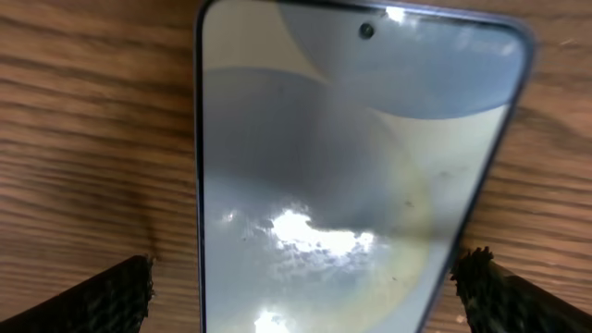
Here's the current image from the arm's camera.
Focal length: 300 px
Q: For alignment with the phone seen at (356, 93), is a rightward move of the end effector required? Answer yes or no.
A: yes
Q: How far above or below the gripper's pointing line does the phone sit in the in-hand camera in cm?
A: up by 5.5 centimeters
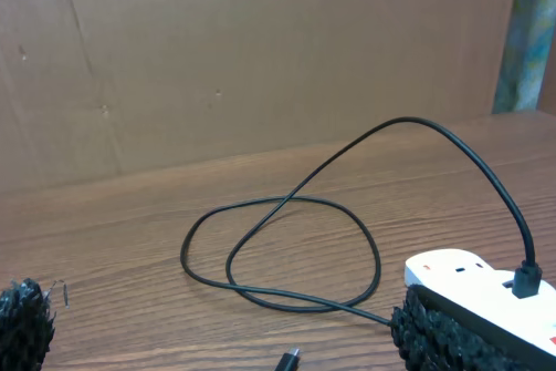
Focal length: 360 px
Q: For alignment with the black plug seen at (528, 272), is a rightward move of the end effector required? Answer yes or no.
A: yes
